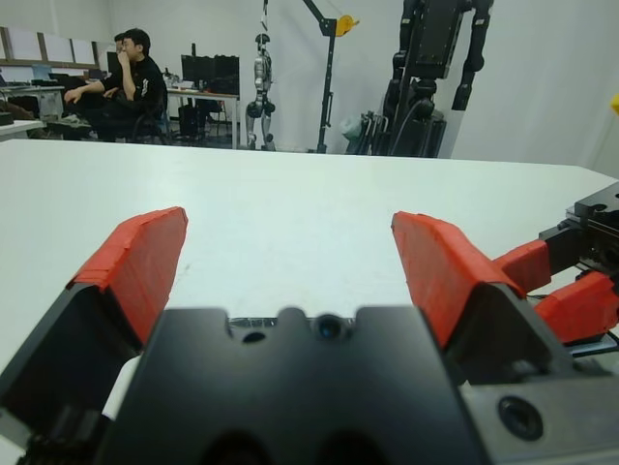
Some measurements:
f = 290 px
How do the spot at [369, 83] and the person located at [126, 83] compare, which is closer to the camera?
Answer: person located at [126, 83]
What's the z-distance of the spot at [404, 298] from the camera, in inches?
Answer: 8.7
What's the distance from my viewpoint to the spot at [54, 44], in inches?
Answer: 127.1
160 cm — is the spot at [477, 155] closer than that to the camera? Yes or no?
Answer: no
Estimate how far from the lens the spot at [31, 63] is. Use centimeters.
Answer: 314.8
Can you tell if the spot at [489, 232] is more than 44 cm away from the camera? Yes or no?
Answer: no
